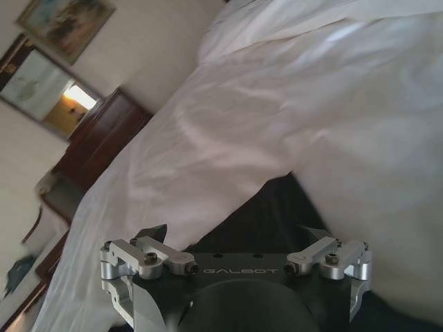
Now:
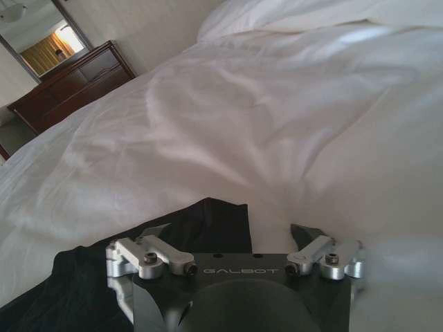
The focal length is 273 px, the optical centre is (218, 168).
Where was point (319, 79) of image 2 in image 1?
[321, 76]
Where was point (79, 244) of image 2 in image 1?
[187, 245]
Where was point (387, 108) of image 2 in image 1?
[375, 87]
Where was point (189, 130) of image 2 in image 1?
[234, 143]
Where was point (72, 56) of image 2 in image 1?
[89, 110]
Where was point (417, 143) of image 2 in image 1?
[397, 107]
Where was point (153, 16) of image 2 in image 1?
[148, 52]
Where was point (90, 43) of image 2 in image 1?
[101, 95]
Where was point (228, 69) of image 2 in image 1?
[244, 85]
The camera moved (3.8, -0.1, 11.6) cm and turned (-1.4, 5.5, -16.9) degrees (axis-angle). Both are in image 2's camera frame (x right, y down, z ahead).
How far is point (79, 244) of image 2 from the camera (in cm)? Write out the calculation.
Same point in image 1: (187, 245)
Lens distortion: small
Corrected for the turn = (187, 245) rotated by (1.4, -5.5, 16.9) degrees = (140, 223)
Parallax in x = 140 - 79 = 61 px
Pixels from centre = 140 - 218 = -78 px
Depth = (focal length * move right - pixels from centre * move ahead) / parallax = (273 * 3.8 - (-78) * 11.6) / 61 = (1037.4 - (-904.8)) / 61 = 1942.2 / 61 = 31.8 cm
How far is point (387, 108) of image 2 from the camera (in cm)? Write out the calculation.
Same point in image 1: (375, 87)
Lens distortion: small
Corrected for the turn = (375, 87) rotated by (1.4, -5.5, 16.9) degrees = (359, 127)
Parallax in x = 359 - 387 = -28 px
Pixels from centre = 359 - 218 = 141 px
Depth = (focal length * move right - pixels from centre * move ahead) / parallax = (273 * 3.8 - 141 * 11.6) / (-28) = (1037.4 - 1635.6) / (-28) = -598.2 / (-28) = 21.4 cm
